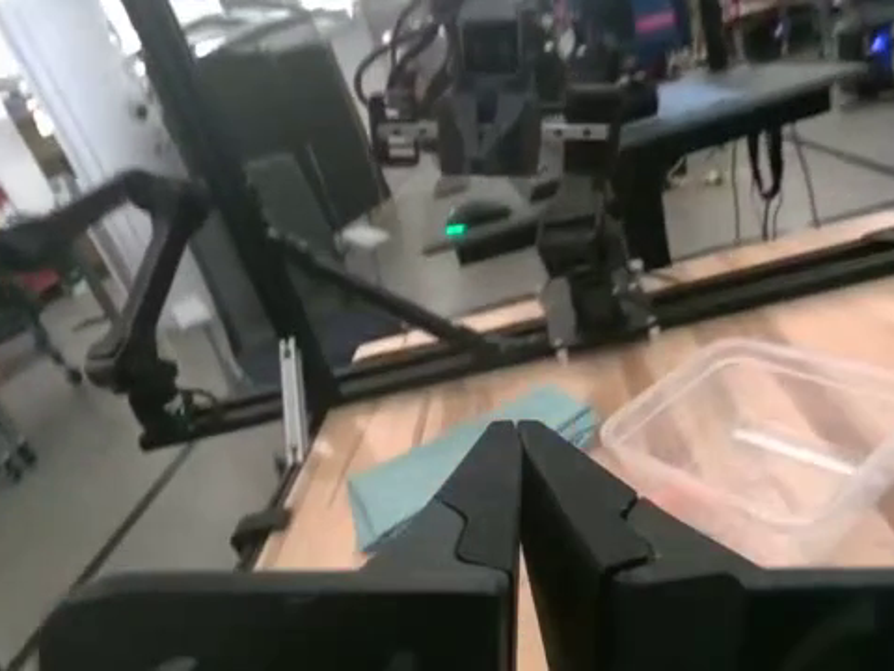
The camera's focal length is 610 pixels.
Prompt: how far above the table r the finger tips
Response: 11.4 in.

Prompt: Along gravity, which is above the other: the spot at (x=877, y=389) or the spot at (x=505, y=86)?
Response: The spot at (x=505, y=86).

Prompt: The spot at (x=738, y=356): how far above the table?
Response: 2.3 in.

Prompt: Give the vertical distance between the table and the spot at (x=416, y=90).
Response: 13.1 in.

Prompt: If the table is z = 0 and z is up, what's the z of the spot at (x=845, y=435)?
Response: 0.0 in.

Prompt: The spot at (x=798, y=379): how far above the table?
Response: 1.9 in.

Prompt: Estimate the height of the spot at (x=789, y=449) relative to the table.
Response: 0.0 in.

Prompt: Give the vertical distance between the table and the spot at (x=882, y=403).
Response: 1.8 in.

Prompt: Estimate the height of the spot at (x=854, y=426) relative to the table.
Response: 0.6 in.

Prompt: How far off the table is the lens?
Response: 14.0 in.

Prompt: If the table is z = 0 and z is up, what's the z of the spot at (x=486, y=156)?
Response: 11.1 in.

